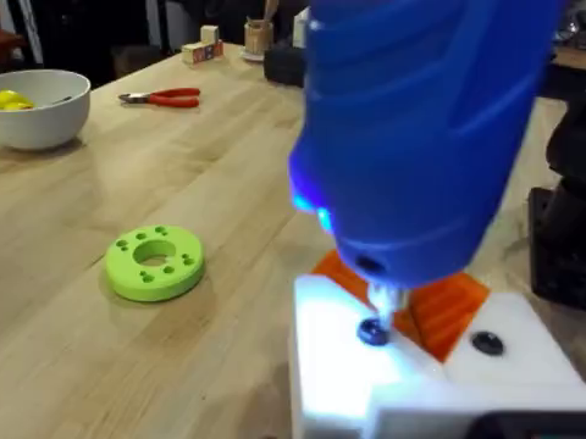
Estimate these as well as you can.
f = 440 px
**From the camera, how far is the spot at (206, 82)?
1: 83.5cm
2: 22.8cm
3: 35.2cm
4: 54.2cm**
1

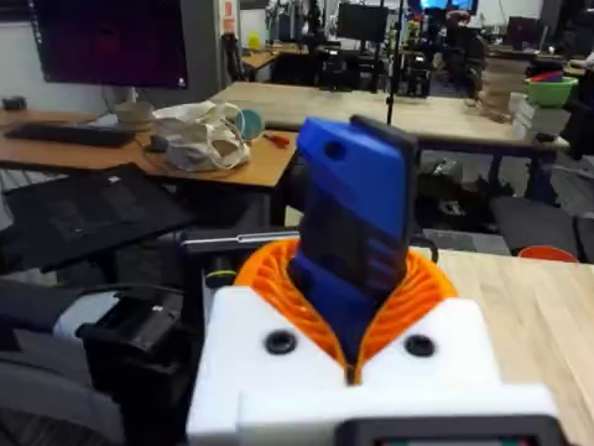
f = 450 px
**From the camera, how far is the spot at (4, 236)?
1: 125.2cm
2: 243.7cm**
2

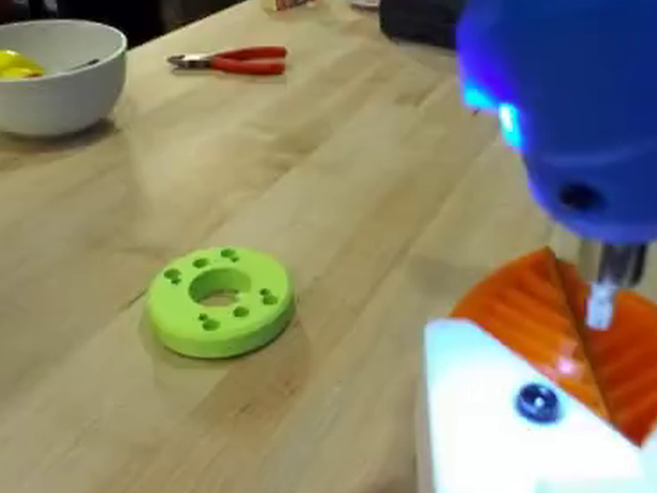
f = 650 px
**From the camera, how far is the flat green disc located at (223, 299)?
1: 74.0cm
2: 42.9cm**
2

